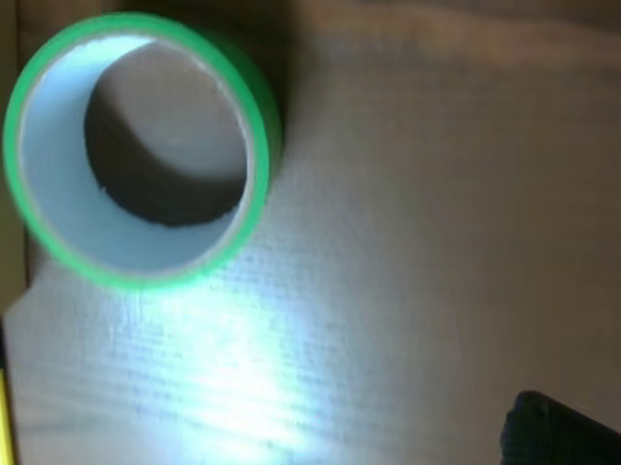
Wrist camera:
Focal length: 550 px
Prompt: Can you see the green tape roll?
Response: yes

Prompt: What's the depth to point (110, 240)? Roughly is fine. Don't use digits.
Response: twenty centimetres

Prompt: What's the 3D distance point (46, 335) to point (412, 246)? Roughly is fine. Don't use digits.
Response: seventeen centimetres

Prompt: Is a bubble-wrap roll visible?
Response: no

